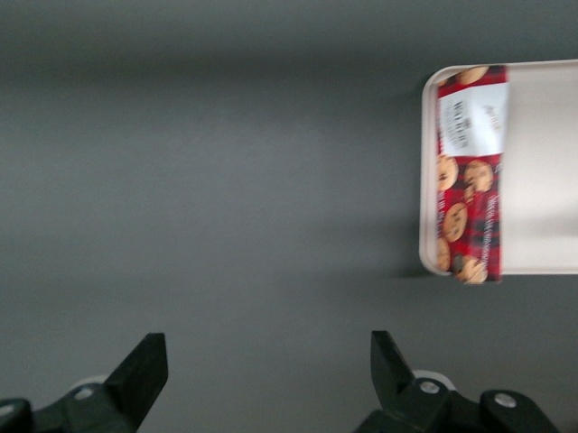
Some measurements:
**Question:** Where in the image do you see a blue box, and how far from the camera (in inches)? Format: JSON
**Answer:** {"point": null, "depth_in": null}

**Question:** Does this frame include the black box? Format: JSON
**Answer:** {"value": false}

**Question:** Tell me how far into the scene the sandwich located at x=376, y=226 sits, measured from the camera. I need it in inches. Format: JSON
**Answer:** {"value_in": null}

